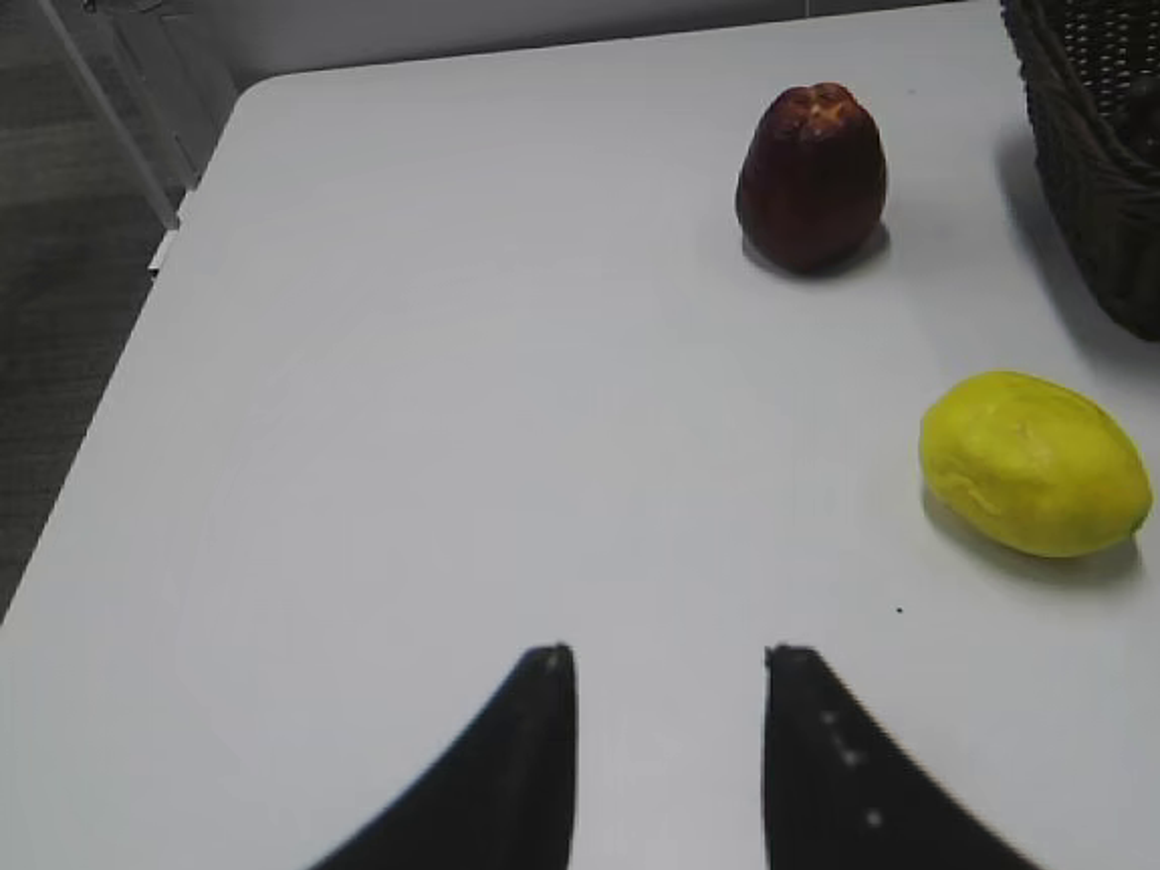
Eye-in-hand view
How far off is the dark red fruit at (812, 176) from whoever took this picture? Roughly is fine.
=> 43 cm
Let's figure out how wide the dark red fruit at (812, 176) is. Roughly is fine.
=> 7 cm
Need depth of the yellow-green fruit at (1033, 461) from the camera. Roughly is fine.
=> 33 cm
